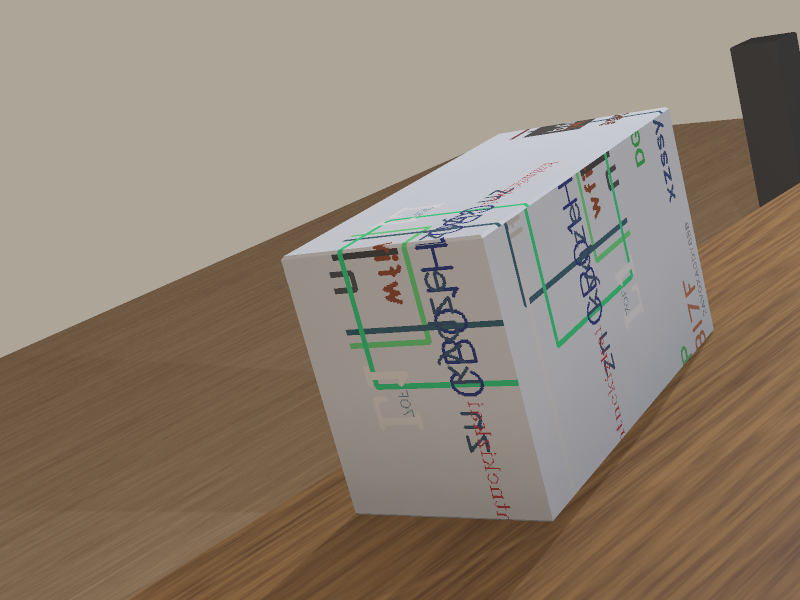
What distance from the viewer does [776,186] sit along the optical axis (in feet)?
10.772

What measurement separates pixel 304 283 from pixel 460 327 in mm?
47

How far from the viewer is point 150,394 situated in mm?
3850

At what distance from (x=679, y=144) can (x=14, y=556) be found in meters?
3.434

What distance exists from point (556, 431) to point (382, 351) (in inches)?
1.93

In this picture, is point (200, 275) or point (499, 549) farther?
point (200, 275)

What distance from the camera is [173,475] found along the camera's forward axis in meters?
3.132

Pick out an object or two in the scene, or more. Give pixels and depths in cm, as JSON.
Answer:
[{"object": "box", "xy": [504, 318], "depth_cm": 30.4}]

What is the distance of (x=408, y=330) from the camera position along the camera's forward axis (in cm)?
31.9

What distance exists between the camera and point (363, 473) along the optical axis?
0.345m

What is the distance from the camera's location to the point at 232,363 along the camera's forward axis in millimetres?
3939

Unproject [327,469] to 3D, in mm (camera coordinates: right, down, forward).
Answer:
(-167, 391, 2908)

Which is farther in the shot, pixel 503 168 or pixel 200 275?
pixel 200 275

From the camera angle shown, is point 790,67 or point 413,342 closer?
point 413,342

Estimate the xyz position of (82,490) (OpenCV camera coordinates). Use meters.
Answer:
(-0.806, 0.484, 3.198)

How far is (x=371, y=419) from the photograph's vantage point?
33.7 centimetres

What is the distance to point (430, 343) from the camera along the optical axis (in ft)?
1.040

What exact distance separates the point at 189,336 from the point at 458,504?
4135 millimetres
